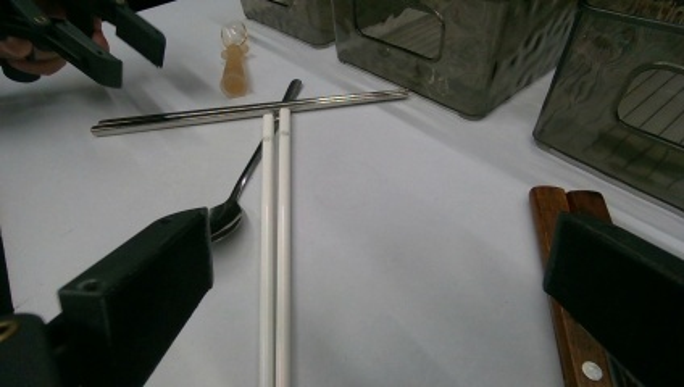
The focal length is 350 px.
Q1. Where along the depth axis is point (654, 176), counting from the camera?
A1. ~6.6 in

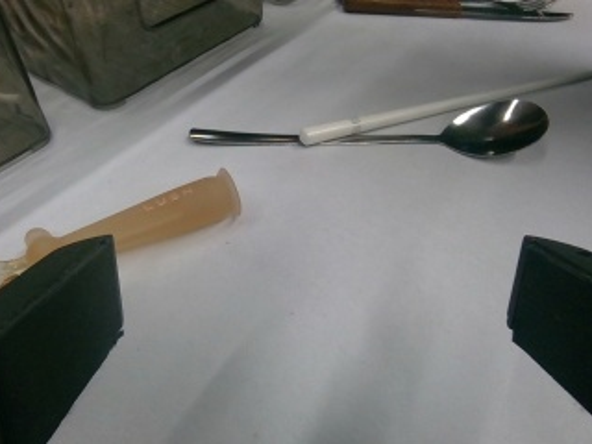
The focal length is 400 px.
Q2. Where along the depth axis is point (4, 245), counting from the camera?
A2. ~6.0 in

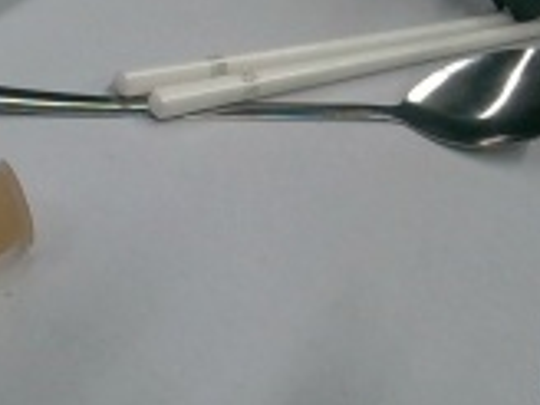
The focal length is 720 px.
Q3. Where along the depth axis is point (317, 390), counting from the camera?
A3. ~6.4 in

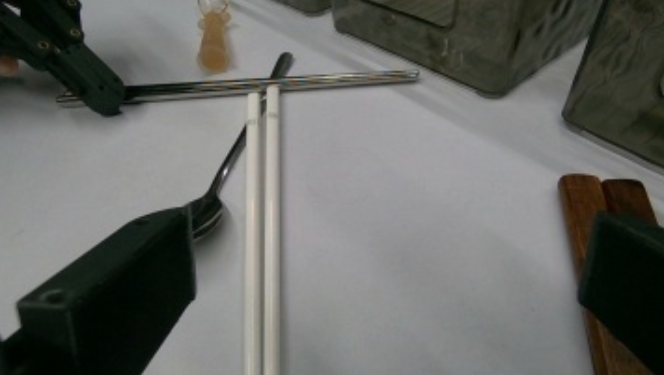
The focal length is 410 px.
Q4. Where along the depth axis is point (269, 226), counting from the camera?
A4. ~7.2 in

